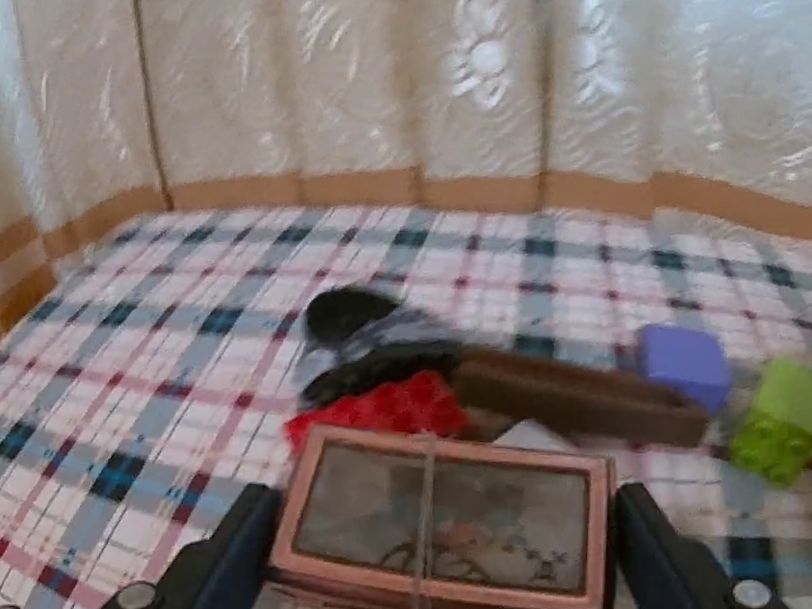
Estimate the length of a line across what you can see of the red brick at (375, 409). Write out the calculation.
True size ≈ 6.2 cm
Endpoints: (290, 418), (457, 402)
Size in pixels = √((457 - 290)² + (418 - 402)²) = 168 px
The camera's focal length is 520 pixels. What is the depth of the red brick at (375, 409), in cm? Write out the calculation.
Distance = focal length × true size / size in pixels = 520 × 6.2 / 168 = 19.2 cm
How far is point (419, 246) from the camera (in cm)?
32.9
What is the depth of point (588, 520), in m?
0.10
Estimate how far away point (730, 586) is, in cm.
7.2
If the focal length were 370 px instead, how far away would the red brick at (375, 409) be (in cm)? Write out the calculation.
Distance = focal length × true size / size in pixels = 370 × 6.2 / 168 = 13.7 cm
